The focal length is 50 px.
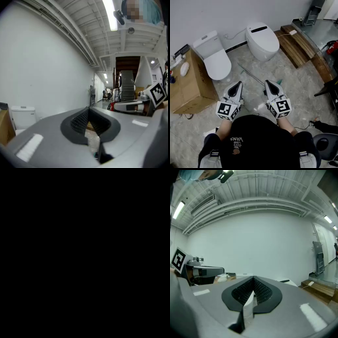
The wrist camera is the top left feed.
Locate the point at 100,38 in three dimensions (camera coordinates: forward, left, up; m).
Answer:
(1.333, -0.554, 1.612)

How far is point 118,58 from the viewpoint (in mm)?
1805

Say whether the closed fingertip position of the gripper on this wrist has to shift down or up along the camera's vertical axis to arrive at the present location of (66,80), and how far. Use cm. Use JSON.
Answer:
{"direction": "up", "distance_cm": 15.0}

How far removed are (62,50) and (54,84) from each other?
0.883 metres

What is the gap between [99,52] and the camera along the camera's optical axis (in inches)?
77.29

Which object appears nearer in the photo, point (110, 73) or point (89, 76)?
point (89, 76)

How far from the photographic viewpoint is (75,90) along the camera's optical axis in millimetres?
1539

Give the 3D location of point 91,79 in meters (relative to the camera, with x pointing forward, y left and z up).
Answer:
(2.679, -0.404, 0.226)

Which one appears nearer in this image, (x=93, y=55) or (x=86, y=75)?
(x=93, y=55)

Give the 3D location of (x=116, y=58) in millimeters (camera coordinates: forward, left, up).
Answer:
(1843, -1462, 1168)

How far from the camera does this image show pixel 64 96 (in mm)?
1198

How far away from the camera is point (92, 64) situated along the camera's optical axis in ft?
8.203

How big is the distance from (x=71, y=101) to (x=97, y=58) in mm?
1976

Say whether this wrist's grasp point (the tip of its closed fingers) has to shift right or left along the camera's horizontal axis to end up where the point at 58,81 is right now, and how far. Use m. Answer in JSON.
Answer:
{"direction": "left", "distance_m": 0.597}

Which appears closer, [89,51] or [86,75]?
[89,51]

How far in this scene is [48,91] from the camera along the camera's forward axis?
2.880 feet

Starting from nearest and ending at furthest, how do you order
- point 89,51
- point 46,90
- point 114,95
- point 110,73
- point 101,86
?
point 46,90 → point 89,51 → point 114,95 → point 110,73 → point 101,86

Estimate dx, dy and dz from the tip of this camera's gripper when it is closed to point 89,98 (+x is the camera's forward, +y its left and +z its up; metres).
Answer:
(2.266, -0.232, -0.671)

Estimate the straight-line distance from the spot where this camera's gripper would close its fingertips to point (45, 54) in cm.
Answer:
121.4

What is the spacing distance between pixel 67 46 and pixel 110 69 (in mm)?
2872

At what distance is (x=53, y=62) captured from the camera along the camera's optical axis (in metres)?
0.948

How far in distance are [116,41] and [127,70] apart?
1.180m

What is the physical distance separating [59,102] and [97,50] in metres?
2.365

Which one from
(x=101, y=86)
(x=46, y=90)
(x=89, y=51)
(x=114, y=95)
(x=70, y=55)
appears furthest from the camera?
(x=101, y=86)

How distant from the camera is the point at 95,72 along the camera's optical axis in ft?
10.888

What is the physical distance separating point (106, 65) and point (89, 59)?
3.335ft

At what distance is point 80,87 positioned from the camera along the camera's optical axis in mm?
1812
